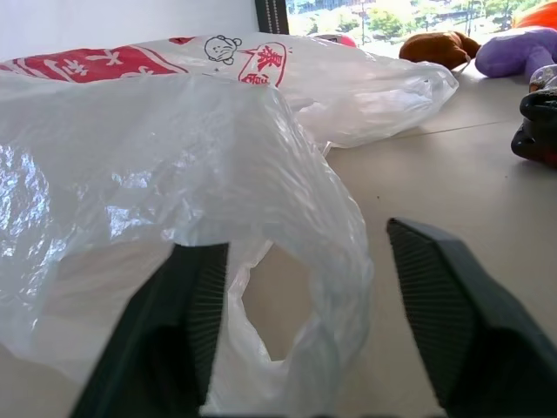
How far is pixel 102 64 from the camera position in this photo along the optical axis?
0.25 m

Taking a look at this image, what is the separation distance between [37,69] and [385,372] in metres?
0.28

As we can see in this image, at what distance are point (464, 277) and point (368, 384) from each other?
0.137 ft

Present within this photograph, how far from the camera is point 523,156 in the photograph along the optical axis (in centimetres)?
22.1

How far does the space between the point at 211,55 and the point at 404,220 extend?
0.810 ft

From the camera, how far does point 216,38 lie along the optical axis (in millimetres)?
294

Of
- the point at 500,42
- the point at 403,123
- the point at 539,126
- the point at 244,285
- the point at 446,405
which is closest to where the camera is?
the point at 446,405

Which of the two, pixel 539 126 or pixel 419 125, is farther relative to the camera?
pixel 419 125

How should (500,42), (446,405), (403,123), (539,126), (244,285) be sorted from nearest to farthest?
(446,405) < (244,285) < (539,126) < (403,123) < (500,42)

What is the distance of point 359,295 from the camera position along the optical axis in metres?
0.08

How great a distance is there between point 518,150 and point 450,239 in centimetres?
18.6

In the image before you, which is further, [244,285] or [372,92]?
[372,92]

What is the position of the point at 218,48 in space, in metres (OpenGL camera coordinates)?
(-0.052, 0.138, -0.291)

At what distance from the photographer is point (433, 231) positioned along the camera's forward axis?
0.09 metres

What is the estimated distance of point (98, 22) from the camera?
55.7 centimetres

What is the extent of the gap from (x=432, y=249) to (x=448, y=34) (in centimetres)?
46.2

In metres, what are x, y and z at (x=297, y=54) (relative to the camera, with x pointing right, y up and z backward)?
(0.015, 0.133, -0.293)

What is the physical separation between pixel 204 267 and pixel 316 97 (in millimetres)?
237

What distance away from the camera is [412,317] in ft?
0.30

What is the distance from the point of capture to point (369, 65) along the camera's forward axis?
0.29 metres

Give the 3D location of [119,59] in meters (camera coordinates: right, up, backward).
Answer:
(-0.123, 0.116, -0.263)

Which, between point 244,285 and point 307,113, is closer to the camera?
point 244,285

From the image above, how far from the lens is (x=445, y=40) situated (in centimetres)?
42.5
